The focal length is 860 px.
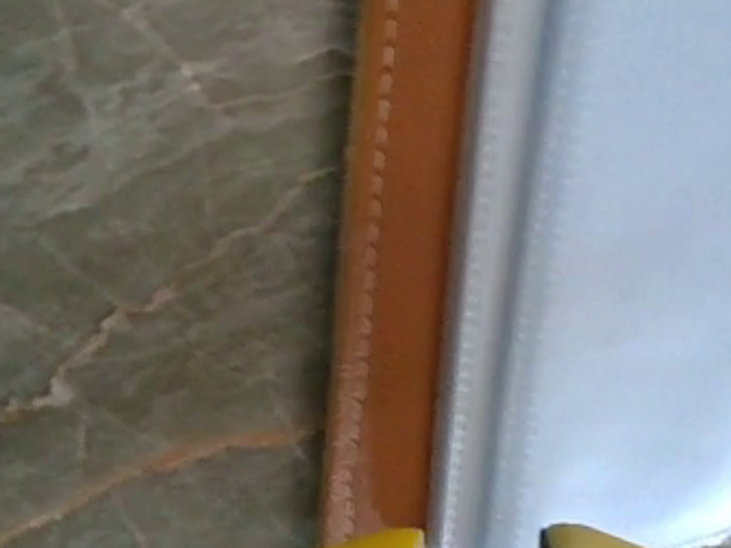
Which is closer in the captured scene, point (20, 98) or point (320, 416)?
point (20, 98)

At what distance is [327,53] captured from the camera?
99mm

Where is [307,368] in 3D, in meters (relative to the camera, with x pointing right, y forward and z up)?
(-0.007, 0.114, -0.012)

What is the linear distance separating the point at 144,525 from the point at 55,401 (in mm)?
22

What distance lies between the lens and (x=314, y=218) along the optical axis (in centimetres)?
10.6

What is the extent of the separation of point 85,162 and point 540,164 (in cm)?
5.0

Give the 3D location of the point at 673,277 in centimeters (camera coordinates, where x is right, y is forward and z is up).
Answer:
(4.2, 11.3, 0.0)

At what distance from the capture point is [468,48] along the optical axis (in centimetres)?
9.7

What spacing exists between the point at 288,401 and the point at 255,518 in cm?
1.8

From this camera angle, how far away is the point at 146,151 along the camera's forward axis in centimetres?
9.6

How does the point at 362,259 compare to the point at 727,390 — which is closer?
the point at 362,259

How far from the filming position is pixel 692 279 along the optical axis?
11.4cm

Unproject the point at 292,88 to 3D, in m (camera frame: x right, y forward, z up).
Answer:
(-0.008, 0.099, 0.021)

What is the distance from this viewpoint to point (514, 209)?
10.3cm

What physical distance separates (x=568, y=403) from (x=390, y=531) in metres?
0.036

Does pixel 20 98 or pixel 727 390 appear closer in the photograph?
pixel 20 98

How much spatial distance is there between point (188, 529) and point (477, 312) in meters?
0.048

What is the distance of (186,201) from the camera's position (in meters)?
0.099

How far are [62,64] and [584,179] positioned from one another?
0.193ft

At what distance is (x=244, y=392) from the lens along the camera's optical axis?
111 millimetres

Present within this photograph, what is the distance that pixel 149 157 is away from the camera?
0.316ft
